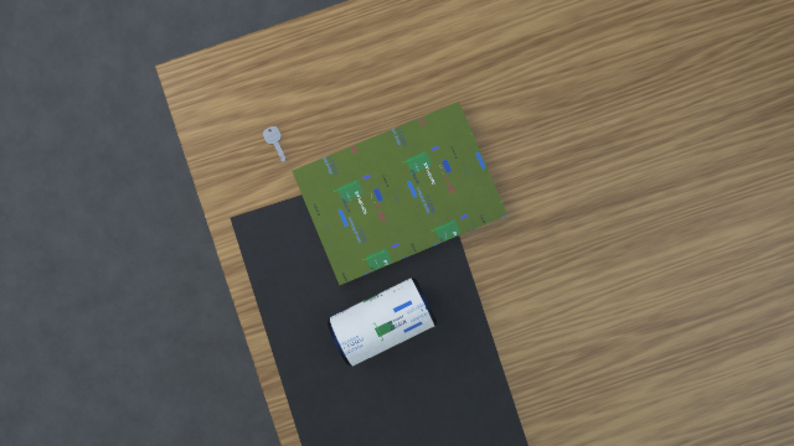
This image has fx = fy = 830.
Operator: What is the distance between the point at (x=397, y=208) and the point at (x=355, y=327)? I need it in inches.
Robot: 6.5 inches
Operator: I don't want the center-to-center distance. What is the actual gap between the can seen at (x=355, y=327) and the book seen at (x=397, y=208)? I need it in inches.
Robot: 1.2 inches
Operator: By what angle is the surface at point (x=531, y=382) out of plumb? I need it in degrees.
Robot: 90 deg
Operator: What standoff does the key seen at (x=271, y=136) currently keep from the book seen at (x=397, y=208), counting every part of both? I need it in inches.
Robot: 0.7 inches
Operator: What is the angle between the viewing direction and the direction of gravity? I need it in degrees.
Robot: 3 deg
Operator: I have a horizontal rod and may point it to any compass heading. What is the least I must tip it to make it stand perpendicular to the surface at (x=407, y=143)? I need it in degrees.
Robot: 90 deg
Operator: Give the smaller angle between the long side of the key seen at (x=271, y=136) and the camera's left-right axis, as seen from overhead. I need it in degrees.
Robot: 66 deg
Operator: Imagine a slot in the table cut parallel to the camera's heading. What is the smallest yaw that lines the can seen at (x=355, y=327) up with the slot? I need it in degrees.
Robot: 63 deg
